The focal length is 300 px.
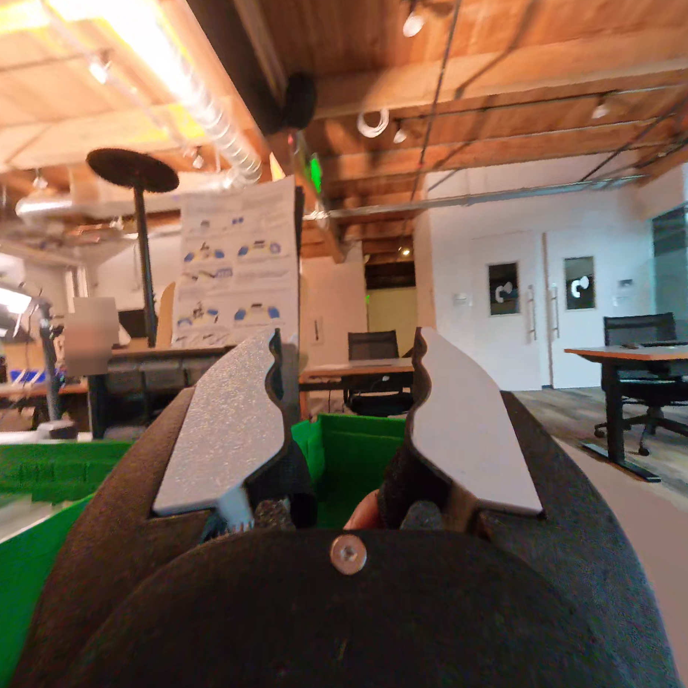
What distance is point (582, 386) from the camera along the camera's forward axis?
4.402m

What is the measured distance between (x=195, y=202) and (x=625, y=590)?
87.2 centimetres

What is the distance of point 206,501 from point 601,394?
5.181 metres

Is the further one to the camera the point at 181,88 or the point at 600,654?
the point at 181,88

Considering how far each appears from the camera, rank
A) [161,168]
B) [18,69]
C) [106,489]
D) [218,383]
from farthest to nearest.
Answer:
[18,69] > [161,168] > [218,383] > [106,489]

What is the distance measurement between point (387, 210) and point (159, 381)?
4611 millimetres

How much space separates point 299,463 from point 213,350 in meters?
0.203

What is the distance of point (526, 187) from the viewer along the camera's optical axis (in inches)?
175.07

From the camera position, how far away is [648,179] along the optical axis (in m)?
4.165

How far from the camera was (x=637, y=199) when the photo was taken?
4.329m

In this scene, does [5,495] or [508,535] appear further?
[5,495]

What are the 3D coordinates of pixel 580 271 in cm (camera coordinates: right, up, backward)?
(355.5, 106.8, -442.7)

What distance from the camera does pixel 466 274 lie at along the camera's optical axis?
4633 millimetres

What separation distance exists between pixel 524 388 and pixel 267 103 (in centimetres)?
469.7

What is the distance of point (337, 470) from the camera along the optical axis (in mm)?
446

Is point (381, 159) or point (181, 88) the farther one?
point (381, 159)

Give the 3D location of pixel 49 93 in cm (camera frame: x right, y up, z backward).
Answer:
(-277.5, 236.6, -291.8)

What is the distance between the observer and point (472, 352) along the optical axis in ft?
15.182

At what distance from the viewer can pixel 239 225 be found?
695 millimetres

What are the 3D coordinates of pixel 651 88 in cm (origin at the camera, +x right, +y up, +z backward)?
(333.1, 275.0, -321.3)

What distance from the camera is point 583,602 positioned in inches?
1.83

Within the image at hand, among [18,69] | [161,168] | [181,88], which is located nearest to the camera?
[161,168]

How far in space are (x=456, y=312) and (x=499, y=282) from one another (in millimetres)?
776
